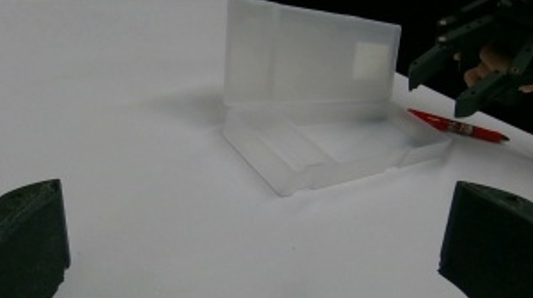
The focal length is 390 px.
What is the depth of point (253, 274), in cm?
18.4
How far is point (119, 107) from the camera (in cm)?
27.8
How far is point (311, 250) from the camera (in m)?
0.208
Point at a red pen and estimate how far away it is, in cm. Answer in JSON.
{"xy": [493, 135], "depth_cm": 43.6}
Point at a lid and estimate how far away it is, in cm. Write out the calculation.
Pixel: (308, 55)
Endpoints: (310, 101), (313, 11)
Size in pixels = sqrt((313 - 310)**2 + (101 - 11)**2) = 90 px
Physical size ~ 7.2 cm
Distance from the camera = focal length * physical size / size in pixels = 390 * 7.2 / 90 = 31.2 cm
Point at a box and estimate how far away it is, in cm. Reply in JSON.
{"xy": [318, 128], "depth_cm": 33.6}
